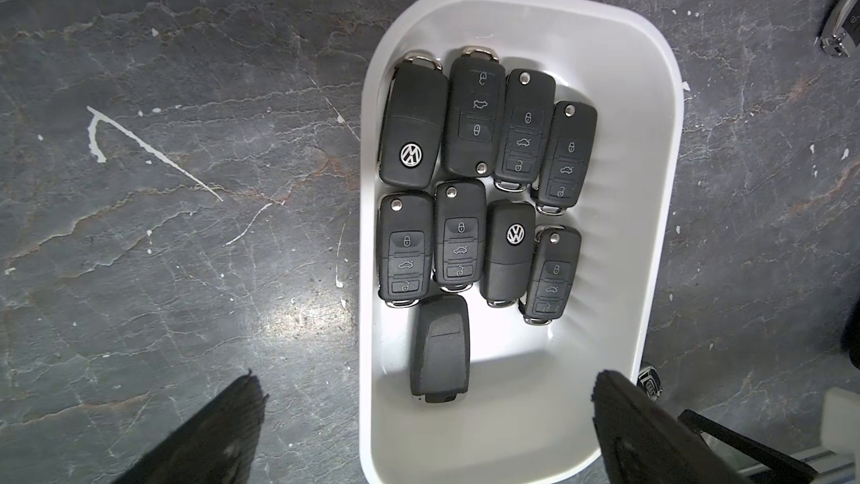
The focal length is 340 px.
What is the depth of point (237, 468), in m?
0.085
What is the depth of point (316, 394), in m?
0.225
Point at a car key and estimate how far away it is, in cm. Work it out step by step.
Location: (461, 195)
Edges: (460, 180), (460, 291)
Span in the image = 291 - 180 = 111 px
Real span ≈ 6.8 cm
Depth = focal length · real span / span in the image = 340 · 6.8 / 111 = 20.8 cm
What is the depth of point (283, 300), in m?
0.207
